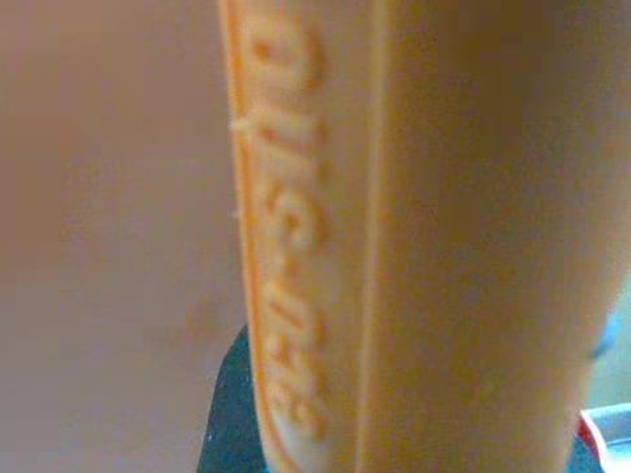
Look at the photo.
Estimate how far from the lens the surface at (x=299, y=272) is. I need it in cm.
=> 6 centimetres
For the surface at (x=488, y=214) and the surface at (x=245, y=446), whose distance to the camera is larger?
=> the surface at (x=245, y=446)
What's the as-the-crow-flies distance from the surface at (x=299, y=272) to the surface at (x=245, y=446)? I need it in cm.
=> 3 centimetres
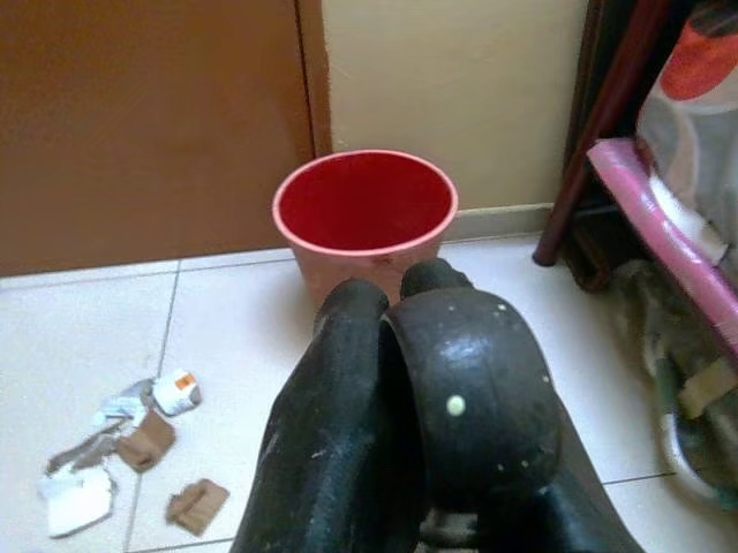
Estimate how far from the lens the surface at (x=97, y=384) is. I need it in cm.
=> 82 centimetres
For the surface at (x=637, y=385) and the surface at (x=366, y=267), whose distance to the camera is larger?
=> the surface at (x=637, y=385)
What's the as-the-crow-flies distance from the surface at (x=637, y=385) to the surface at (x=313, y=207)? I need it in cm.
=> 64 centimetres
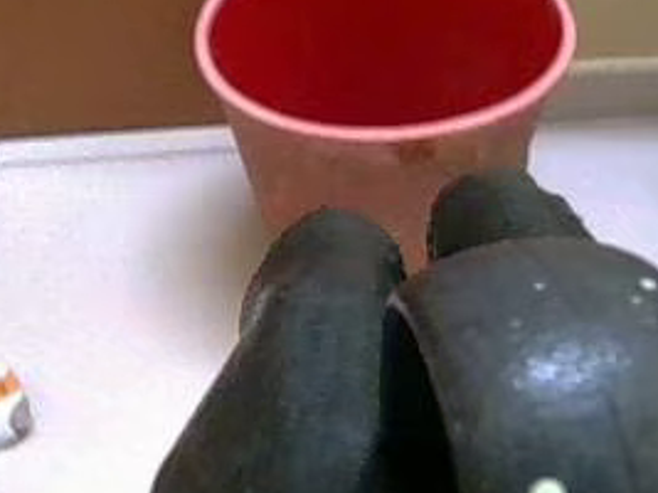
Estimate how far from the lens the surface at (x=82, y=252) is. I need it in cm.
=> 97 centimetres
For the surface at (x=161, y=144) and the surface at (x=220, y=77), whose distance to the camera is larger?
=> the surface at (x=161, y=144)
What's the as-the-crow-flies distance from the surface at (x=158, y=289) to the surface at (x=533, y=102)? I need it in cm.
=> 40 centimetres
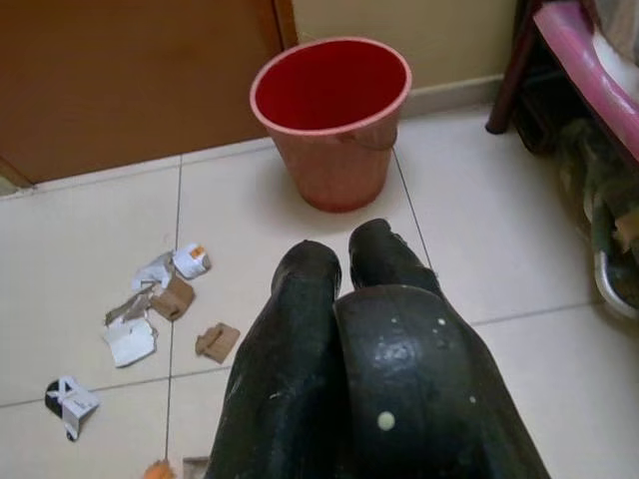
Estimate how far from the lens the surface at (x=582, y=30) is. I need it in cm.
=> 63 centimetres
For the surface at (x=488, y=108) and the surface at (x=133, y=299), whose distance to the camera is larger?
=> the surface at (x=488, y=108)
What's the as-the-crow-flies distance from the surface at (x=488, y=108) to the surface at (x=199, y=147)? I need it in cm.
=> 73 centimetres
